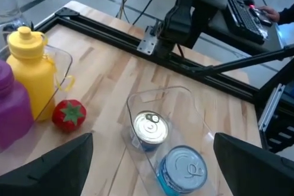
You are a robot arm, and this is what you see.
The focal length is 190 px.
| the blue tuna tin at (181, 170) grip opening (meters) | 0.099 |
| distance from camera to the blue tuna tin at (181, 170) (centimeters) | 36.2 |
